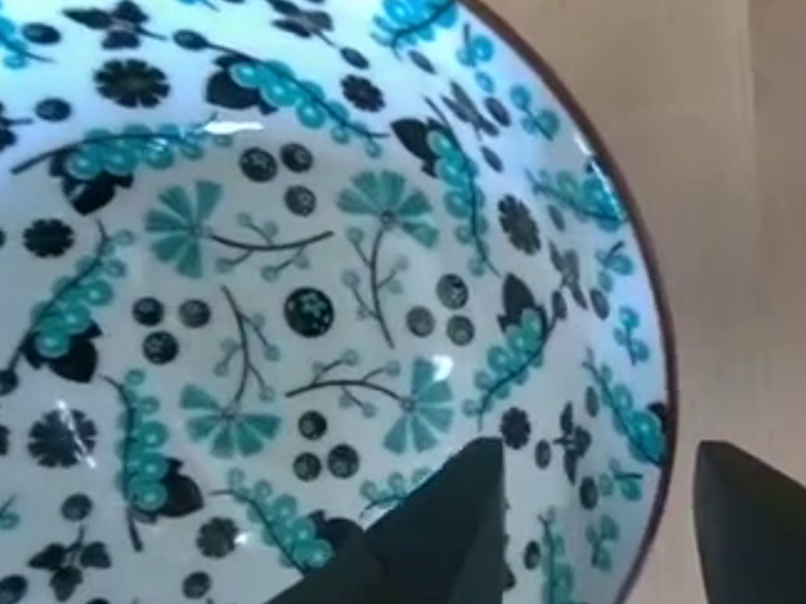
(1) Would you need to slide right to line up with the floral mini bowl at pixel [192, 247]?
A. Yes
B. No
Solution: B.
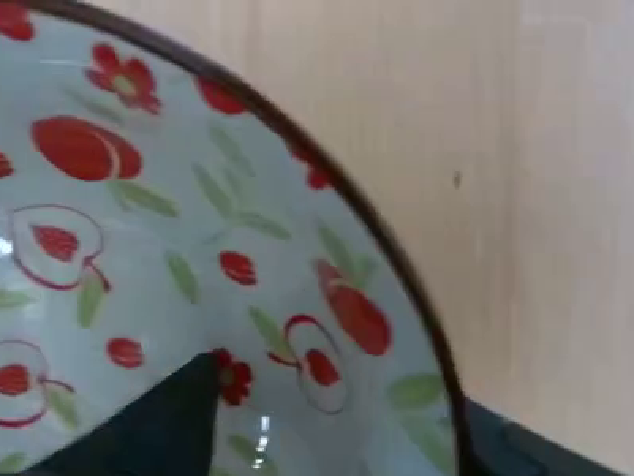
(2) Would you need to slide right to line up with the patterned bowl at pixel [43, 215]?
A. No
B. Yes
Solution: A.
